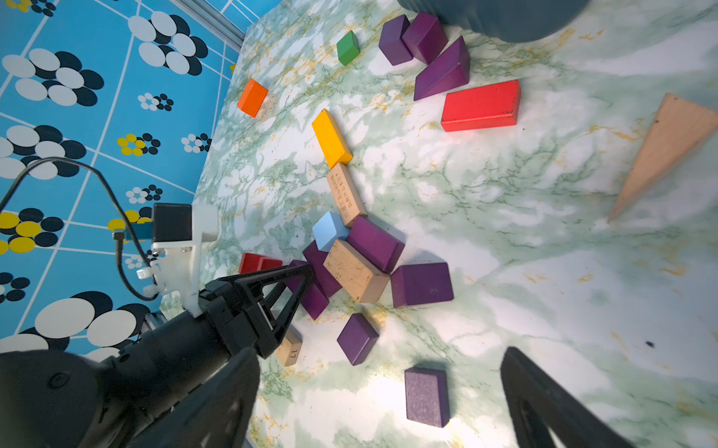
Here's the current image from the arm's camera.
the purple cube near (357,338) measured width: 31 millimetres.
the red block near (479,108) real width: 33 millimetres.
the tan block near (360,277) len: 63 millimetres.
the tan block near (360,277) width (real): 33 millimetres.
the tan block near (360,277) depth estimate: 223 millimetres.
